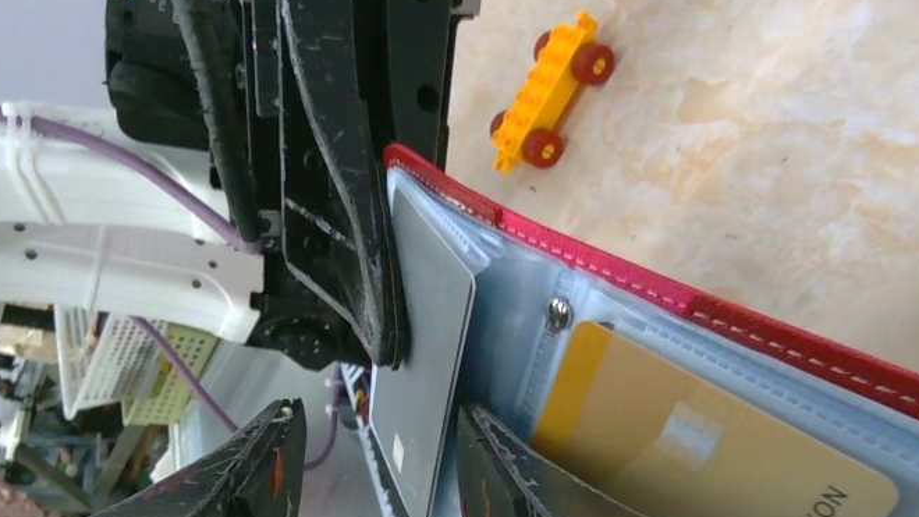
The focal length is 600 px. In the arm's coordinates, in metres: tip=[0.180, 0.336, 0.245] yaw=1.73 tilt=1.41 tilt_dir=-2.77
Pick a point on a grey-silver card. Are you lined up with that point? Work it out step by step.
Grey-silver card: at (410, 389)
Where the gripper would land if it went straight down: (424, 424)
Error right in the image ≈ -0.005 m
Error up in the image ≈ 0.011 m
Image right, in the arm's axes = (cos(yaw), sin(yaw)) = (cos(1.73), sin(1.73)) = (-0.159, 0.987)
Image up, in the arm's axes = (-sin(yaw), cos(yaw)) = (-0.987, -0.159)
Move = error right × image right + error up × image up = -0.005 × (-0.159, 0.987) + 0.011 × (-0.987, -0.159) = (-0.010, -0.007) m
Target = tip + move = (0.180, 0.336) + (-0.010, -0.007) = (0.170, 0.329) m
Length of the move = √((-0.010)² + (-0.007)²) = 0.012 m
Lined up (within 0.02 m)? 0.012 < 0.02, so yes
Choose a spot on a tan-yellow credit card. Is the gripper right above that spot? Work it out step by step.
Tan-yellow credit card: at (688, 454)
Where the gripper would land if it went straight down: (424, 424)
Error right in the image ≈ 0.069 m
Error up in the image ≈ -0.022 m
Image right, in the arm's axes = (cos(yaw), sin(yaw)) = (cos(1.73), sin(1.73)) = (-0.159, 0.987)
Image up, in the arm's axes = (-sin(yaw), cos(yaw)) = (-0.987, -0.159)
Move = error right × image right + error up × image up = 0.069 × (-0.159, 0.987) + (-0.022) × (-0.987, -0.159) = (0.011, 0.072) m
Target = tip + move = (0.180, 0.336) + (0.011, 0.072) = (0.191, 0.408) m
Length of the move = √(0.011² + 0.072²) = 0.073 m
Lined up (within 0.02 m)? 0.073 ≥ 0.02, so no
